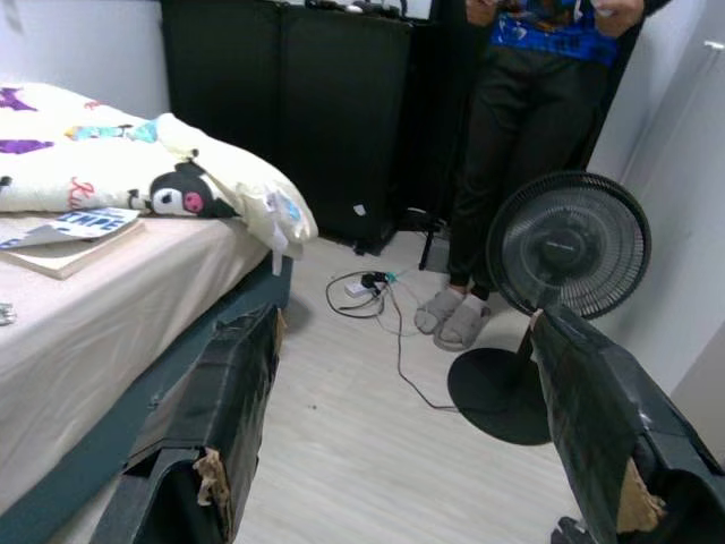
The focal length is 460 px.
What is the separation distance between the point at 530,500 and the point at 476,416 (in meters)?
0.24

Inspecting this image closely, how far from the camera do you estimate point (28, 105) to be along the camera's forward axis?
127.2 centimetres

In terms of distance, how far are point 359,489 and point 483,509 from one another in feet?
0.88

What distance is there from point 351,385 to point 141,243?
653 millimetres

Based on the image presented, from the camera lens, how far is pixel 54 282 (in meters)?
0.75

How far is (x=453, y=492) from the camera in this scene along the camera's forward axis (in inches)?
39.73

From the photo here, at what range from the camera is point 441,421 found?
117.4 cm

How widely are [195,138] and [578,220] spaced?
86.6 centimetres

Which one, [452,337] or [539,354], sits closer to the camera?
[539,354]

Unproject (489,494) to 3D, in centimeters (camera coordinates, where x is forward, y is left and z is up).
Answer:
(100.6, -27.9, -49.9)

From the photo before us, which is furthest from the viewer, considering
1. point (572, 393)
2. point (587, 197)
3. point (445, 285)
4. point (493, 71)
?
point (445, 285)

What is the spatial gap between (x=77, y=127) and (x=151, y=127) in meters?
0.29

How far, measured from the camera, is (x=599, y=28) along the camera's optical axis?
1063mm

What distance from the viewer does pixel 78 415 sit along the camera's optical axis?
771 millimetres

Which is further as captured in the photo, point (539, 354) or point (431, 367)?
point (431, 367)

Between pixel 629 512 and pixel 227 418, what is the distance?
62 mm

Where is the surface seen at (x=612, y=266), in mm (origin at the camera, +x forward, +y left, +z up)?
(983, -536, 2)

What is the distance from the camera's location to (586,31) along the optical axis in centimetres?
113.2

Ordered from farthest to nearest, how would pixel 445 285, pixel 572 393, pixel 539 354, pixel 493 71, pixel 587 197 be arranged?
pixel 445 285
pixel 493 71
pixel 587 197
pixel 539 354
pixel 572 393

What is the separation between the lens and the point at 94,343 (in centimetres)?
76.9

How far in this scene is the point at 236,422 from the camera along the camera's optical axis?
0.07 metres

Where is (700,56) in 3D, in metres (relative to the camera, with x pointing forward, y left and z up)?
(1.165, -0.860, 0.540)
